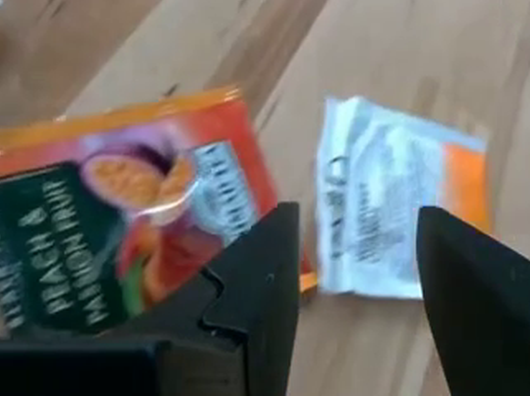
To move the white-and-orange sachet @ x=392, y=218 toward the frame edge it is already nearest, should the wrist yaw left or right?
left
Which should a helper touch first if told to work through the objects from left to right in this photo, the white-and-orange sachet @ x=392, y=218 or the orange fruit-printed sachet @ x=103, y=226?
the orange fruit-printed sachet
For the shortest reach from an image edge to the orange fruit-printed sachet @ x=103, y=226, should the arm enter from the right or left edge?
left
